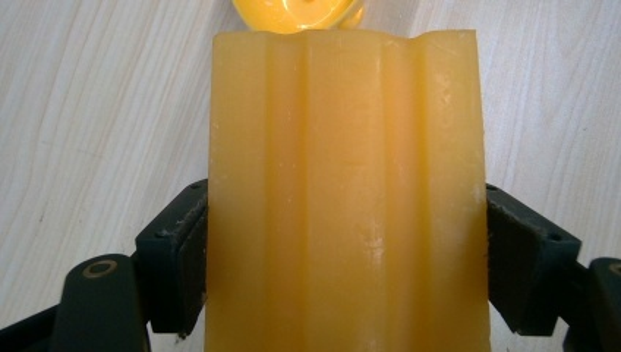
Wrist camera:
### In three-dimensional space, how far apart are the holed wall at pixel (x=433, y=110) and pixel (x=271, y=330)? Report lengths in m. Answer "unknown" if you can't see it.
unknown

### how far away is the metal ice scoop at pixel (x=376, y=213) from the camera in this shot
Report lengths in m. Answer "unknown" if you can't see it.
unknown

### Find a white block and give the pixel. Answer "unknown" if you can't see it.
unknown

